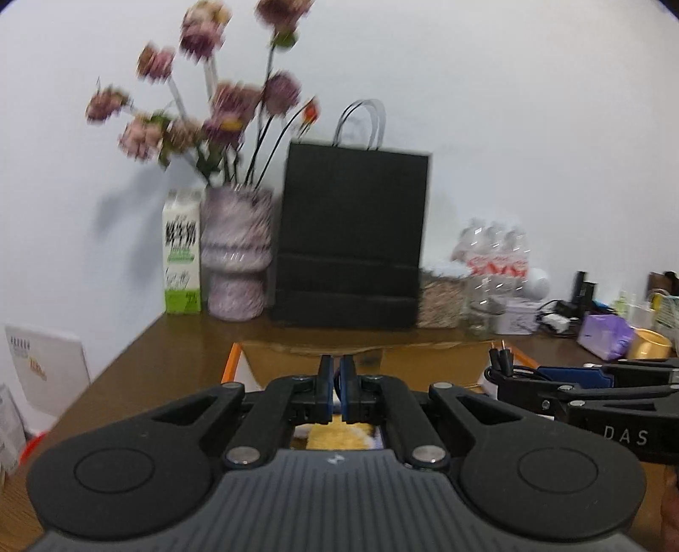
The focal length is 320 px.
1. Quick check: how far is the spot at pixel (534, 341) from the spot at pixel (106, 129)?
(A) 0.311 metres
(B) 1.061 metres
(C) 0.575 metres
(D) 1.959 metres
(B)
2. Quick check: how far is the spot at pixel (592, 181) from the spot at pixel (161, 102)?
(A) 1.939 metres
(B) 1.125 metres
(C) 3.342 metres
(B)
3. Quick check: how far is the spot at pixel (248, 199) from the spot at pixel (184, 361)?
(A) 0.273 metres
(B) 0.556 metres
(A)
